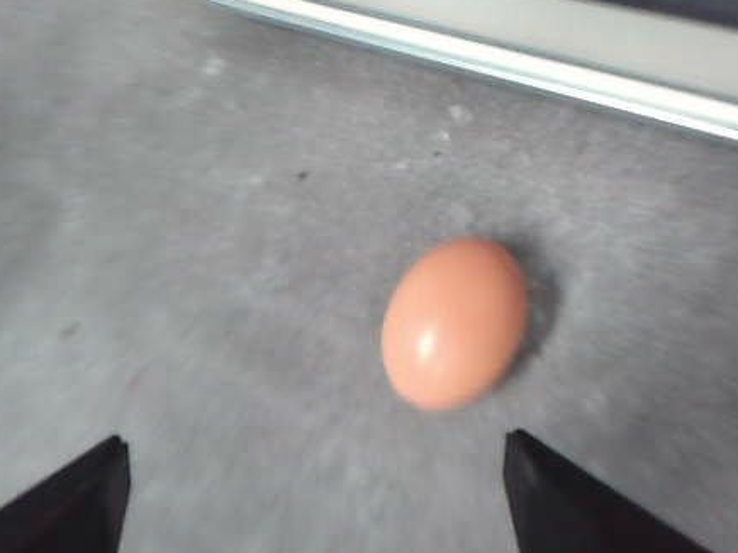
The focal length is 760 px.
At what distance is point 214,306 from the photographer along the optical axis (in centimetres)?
31.1

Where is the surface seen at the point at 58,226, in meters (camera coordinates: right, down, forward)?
(-0.145, -0.023, 0.350)

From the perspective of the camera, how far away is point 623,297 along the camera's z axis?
10.44 inches

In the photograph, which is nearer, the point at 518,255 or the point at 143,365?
the point at 518,255

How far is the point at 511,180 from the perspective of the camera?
0.29 meters

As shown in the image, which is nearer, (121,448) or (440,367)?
(121,448)

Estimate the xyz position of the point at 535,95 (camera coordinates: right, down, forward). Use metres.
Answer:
(0.064, -0.070, 0.300)

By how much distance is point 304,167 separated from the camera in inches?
12.62

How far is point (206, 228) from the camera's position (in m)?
0.33

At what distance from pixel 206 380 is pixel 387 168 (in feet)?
0.37

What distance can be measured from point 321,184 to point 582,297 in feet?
0.37

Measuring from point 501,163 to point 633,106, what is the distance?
0.05 meters

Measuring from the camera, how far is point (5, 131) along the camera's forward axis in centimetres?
38.1

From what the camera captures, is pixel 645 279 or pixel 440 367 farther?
pixel 645 279

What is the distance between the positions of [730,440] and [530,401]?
2.34 inches

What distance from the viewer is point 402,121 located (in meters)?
0.31

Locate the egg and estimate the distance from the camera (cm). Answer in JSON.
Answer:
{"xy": [453, 321], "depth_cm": 24.3}

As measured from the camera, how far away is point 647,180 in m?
0.28
